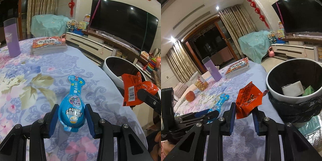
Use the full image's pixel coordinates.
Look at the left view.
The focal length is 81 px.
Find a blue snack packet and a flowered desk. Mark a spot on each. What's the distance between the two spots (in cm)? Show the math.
Blue snack packet: at (72, 104), depth: about 11.4 cm
Flowered desk: at (16, 84), depth: about 18.3 cm
Difference across the image: about 15.3 cm
Depth difference = 18.3 - 11.4 = 6.9 cm
Total distance = sqrt(difference across the image^2 + depth difference^2) = sqrt(15.3^2 + 6.9^2) = 16.8 cm
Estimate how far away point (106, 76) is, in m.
0.231
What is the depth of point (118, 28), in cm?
87.6
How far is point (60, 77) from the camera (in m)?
0.214
